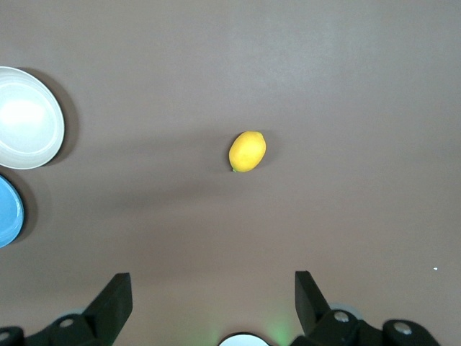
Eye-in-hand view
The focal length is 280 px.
[request] The lemon @ (247, 151): how do the jaws need to move on all three axes to get there, in meters?
[reply] 0.043 metres to the right, then 0.059 metres up, then 0.369 metres forward.
